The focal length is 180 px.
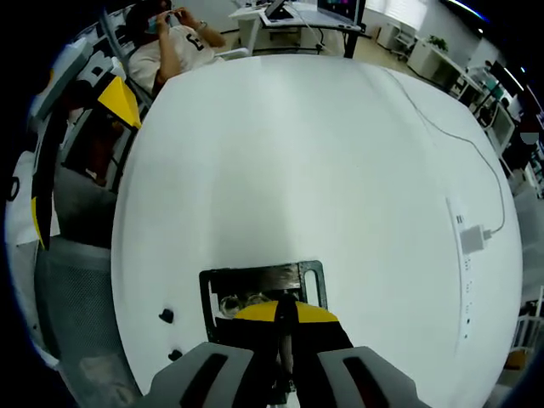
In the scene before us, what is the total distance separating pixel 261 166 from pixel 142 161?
0.720ft

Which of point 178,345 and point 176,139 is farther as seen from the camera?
point 176,139

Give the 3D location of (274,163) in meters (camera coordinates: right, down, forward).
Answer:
(-0.008, -0.069, 0.228)

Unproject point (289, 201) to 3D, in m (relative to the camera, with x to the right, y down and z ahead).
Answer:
(0.011, -0.018, 0.213)

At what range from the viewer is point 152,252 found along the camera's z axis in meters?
0.20

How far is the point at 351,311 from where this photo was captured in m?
0.17

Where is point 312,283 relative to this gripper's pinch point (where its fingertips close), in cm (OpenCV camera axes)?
(3.1, 1.1, 5.8)

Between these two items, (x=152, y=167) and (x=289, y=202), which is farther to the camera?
(x=152, y=167)

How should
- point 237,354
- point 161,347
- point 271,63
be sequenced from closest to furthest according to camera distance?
point 237,354 → point 161,347 → point 271,63

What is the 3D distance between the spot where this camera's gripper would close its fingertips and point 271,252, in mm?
75

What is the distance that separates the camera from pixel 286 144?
0.24 meters

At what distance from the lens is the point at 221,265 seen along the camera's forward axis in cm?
19.2

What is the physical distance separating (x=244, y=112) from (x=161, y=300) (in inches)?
12.02

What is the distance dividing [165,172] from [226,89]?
0.674 ft

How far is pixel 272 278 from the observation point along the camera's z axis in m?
0.15

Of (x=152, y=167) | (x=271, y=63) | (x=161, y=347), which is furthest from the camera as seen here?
(x=271, y=63)

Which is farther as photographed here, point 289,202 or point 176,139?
point 176,139

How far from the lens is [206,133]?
24.8 centimetres

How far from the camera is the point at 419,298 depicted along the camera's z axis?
173 mm

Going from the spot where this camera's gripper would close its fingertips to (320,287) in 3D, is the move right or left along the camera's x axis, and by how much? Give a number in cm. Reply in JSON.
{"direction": "right", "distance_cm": 4.0}

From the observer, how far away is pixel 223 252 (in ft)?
0.64

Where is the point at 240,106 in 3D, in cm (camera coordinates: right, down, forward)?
(-6.7, -18.9, 26.4)

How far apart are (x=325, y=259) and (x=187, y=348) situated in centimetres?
20.8

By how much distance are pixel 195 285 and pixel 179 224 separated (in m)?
0.08

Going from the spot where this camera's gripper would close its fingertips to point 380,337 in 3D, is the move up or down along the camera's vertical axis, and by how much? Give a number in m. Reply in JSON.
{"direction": "down", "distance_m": 0.090}

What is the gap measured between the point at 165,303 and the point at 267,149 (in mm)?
247

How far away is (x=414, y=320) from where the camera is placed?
16.4 centimetres
